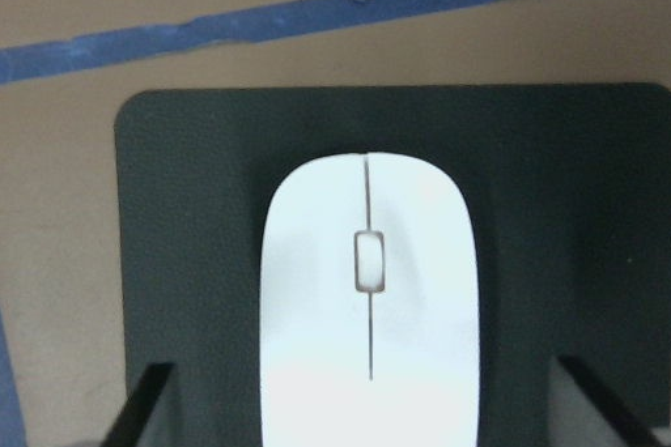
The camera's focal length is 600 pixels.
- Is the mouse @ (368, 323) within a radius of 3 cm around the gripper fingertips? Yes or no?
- Yes
